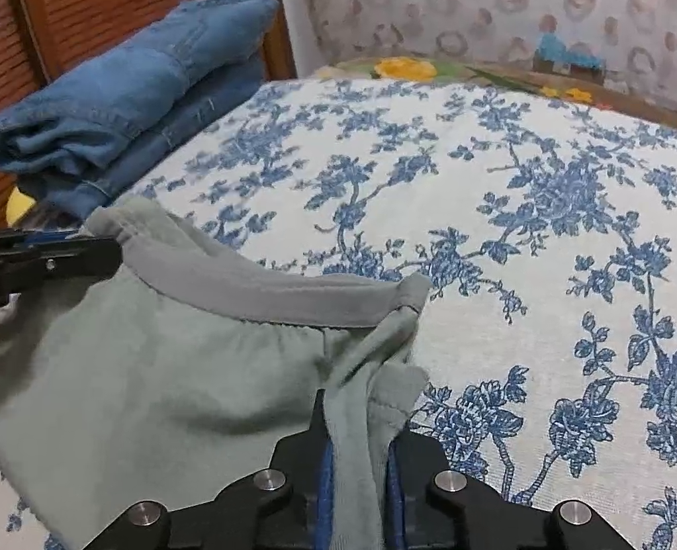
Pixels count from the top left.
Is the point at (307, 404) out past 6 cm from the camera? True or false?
true
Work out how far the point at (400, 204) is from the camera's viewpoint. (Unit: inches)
about 8.4 in
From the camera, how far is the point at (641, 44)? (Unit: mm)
about 1240 mm
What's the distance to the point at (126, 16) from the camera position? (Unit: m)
about 0.741 m
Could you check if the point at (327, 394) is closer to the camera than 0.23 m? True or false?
true
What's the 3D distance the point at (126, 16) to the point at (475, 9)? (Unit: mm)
about 1554 mm
